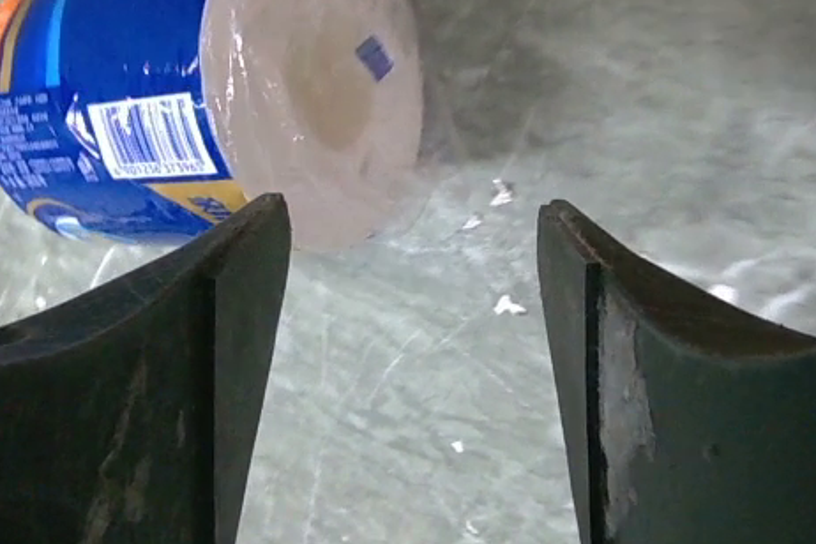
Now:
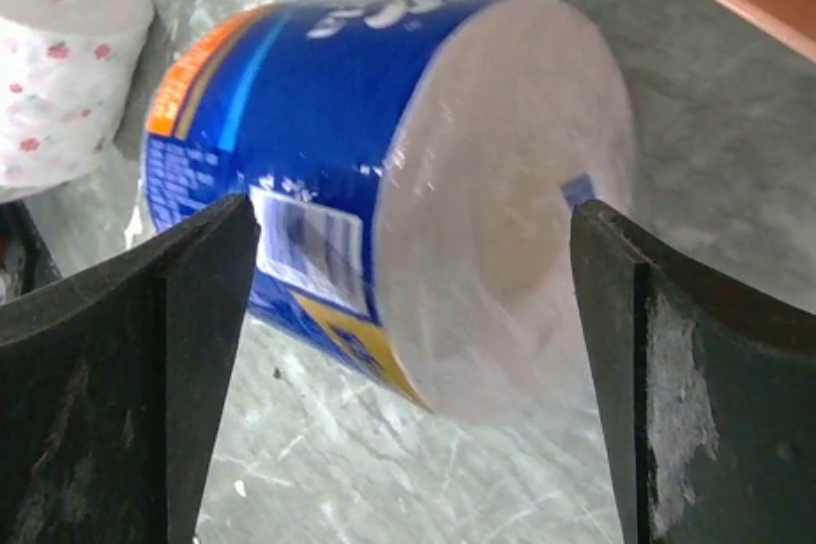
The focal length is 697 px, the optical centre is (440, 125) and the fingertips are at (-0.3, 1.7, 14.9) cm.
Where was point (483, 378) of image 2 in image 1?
[324, 197]
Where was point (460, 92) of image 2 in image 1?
out of view
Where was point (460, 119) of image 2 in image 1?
out of view
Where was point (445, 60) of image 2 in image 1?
out of view
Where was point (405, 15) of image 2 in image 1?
out of view
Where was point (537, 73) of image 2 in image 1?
out of view
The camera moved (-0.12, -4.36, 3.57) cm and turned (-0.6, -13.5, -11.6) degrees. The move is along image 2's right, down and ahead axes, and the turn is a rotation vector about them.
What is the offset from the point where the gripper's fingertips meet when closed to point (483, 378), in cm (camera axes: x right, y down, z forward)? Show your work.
Match in image 1: (324, 197)
Lens distortion: small
With the camera's turn undone = (324, 197) rotated by (0.6, 13.5, 11.6) degrees = (477, 181)
Parallax in y = 181 − 378 = -197 px
Pixels from centre = 181 − 125 = 56 px
Depth = (focal length × move down − pixels from centre × move ahead) / parallax = (697 × (-4.36) − 56 × 3.57) / (-197) = (-3038.92 − 199.92) / (-197) = -3238.84 / (-197) = 16.4 cm
Right of the camera = (x − centre x) × depth / focal length = (483 − 440) × 16.4 / 697 = 1.0 cm
Down from the camera = (y − centre y) × depth / focal length = (378 − 125) × 16.4 / 697 = 6.0 cm
Offset = (right, down, depth) − fingertips = (1.0, 6.0, 16.4) − (-0.3, 1.7, 14.9) = (1.3, 4.3, 1.5) cm
Between the fingers? no
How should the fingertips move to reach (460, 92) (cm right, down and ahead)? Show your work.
Match in image 1: out of view, so can't triangulate
Estimated depth ≈ 14.8 cm
Right of the camera = (x − centre x) × depth / focal length = (460 − 440) × 14.8 / 697 = 0.4 cm
Down from the camera = (y − centre y) × depth / focal length = (92 − 125) × 14.8 / 697 = -0.7 cm
Offset = (right, down, depth) − fingertips = (0.4, -0.7, 14.8) − (-0.3, 1.7, 14.9) = (0.7, -2.4, -0.1) cm
Between the fingers? no
